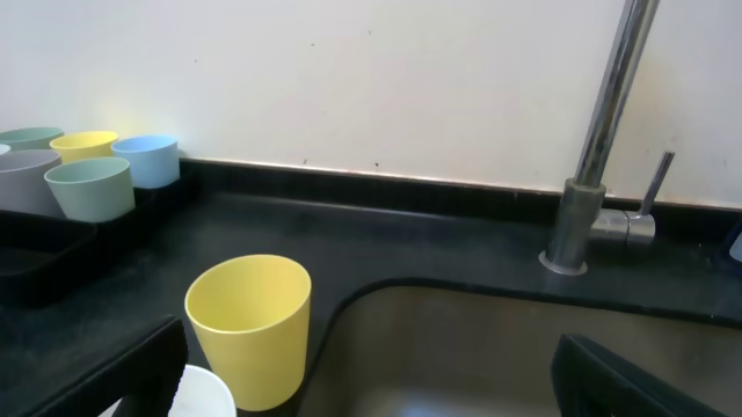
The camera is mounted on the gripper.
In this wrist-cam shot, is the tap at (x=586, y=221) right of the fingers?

Yes

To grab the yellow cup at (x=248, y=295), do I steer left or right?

Going by the photo, left.

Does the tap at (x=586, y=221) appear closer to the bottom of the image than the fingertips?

No.

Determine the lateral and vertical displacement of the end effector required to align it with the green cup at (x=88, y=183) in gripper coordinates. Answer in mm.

To center the green cup at (x=88, y=183) on the tool axis, the gripper moves 292 mm to the left and 83 mm down.

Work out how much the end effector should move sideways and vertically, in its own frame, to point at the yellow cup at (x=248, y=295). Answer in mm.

Move 91 mm to the left and 112 mm down.

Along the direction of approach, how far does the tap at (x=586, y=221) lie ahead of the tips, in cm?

Roughly 26.1 cm ahead of the tips.

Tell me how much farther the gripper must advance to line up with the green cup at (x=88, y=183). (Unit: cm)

The green cup at (x=88, y=183) is 27.4 cm ahead.

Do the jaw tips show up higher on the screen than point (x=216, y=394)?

Yes.

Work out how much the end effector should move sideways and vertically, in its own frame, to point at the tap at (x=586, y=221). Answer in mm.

The sideways and vertical offset from the gripper's axis to the tap at (x=586, y=221) is 213 mm to the right and 115 mm down.

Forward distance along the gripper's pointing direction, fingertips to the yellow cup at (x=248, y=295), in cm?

About 14.1 cm.

